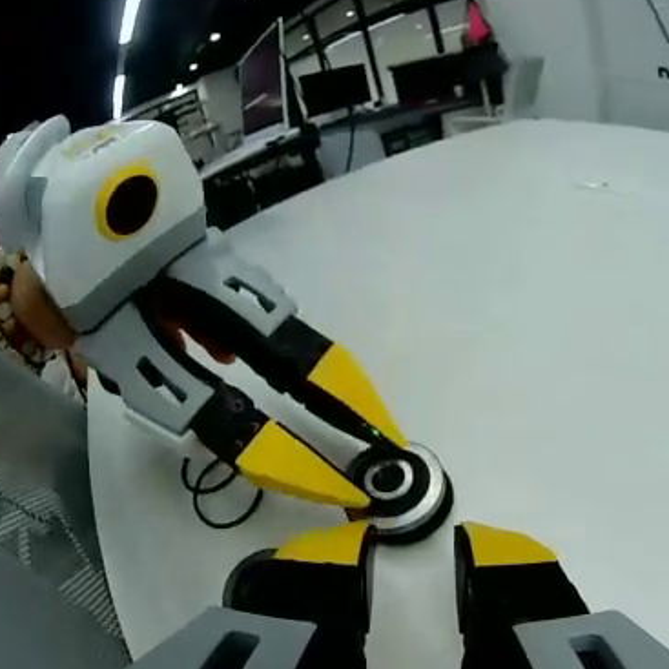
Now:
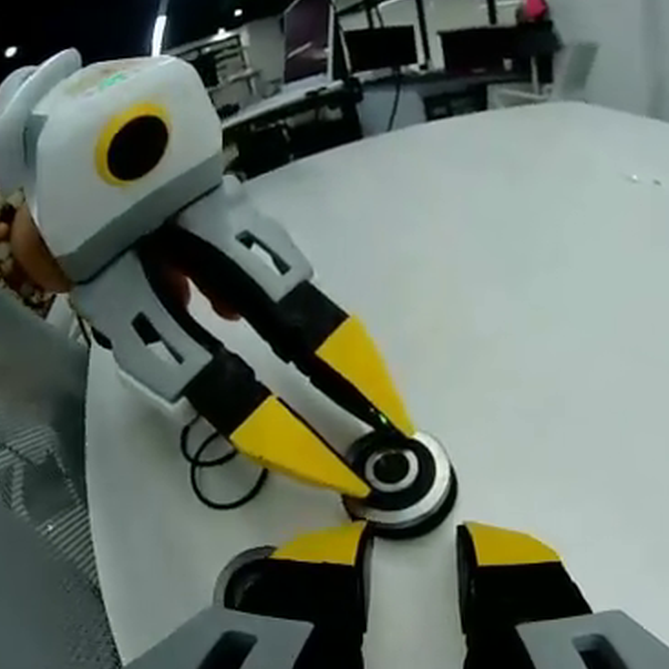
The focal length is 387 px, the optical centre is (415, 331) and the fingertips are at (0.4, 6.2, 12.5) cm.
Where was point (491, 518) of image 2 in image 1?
[487, 518]
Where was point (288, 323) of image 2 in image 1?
[280, 354]
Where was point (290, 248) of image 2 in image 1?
[274, 288]
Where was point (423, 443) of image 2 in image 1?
[416, 454]
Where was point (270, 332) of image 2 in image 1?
[264, 366]
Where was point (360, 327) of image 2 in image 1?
[345, 353]
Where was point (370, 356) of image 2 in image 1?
[359, 378]
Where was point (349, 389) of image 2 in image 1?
[342, 408]
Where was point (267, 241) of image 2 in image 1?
[252, 284]
